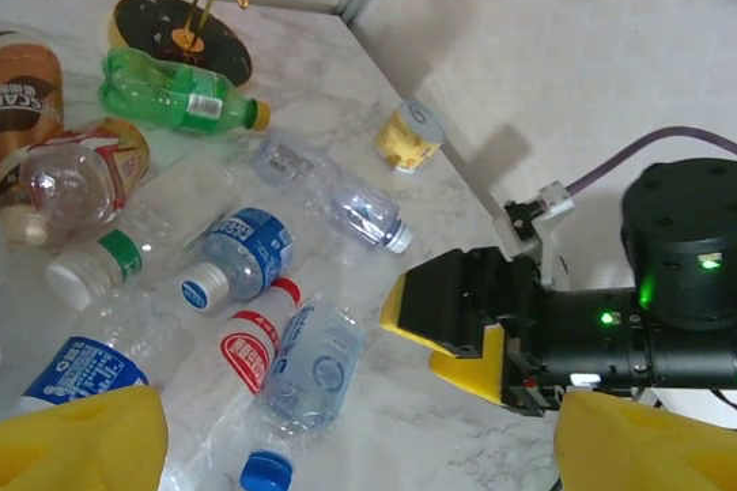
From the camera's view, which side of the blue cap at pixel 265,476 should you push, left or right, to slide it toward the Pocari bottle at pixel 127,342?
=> right
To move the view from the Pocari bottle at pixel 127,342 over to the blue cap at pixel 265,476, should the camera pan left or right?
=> right
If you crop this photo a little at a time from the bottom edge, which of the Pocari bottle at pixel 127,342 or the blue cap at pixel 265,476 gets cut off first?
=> the blue cap
